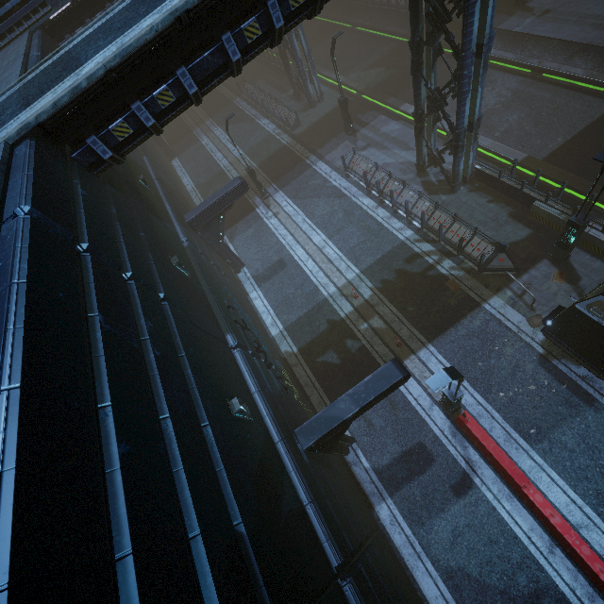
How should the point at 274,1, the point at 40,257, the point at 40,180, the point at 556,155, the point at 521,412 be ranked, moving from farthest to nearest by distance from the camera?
the point at 556,155, the point at 521,412, the point at 274,1, the point at 40,180, the point at 40,257

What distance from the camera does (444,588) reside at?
9570mm

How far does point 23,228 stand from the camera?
4.21 m

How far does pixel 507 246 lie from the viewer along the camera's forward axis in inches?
498

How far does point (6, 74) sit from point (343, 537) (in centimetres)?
1753

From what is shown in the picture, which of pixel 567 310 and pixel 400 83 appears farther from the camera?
pixel 400 83

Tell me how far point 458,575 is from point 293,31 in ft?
102

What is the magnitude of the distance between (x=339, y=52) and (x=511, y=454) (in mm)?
35657

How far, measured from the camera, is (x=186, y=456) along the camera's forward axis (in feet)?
13.3

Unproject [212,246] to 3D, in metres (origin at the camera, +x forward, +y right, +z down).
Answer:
(16.86, -4.98, -3.08)

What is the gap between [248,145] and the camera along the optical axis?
25703mm

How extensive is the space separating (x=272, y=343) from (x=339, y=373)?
3831 mm

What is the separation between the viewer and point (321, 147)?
22.0 m

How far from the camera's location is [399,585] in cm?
802

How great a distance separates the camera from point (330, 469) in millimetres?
9484

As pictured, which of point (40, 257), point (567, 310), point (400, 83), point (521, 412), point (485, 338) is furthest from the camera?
point (400, 83)

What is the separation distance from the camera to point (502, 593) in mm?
9094

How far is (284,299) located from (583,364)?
1257cm

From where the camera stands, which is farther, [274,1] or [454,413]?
[454,413]

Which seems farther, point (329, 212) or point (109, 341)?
point (329, 212)

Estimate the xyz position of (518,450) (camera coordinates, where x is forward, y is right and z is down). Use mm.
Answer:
(10453, 7497, 5145)

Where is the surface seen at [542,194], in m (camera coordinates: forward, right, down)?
(13.34, 10.61, -4.73)

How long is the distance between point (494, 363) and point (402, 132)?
51.3 ft
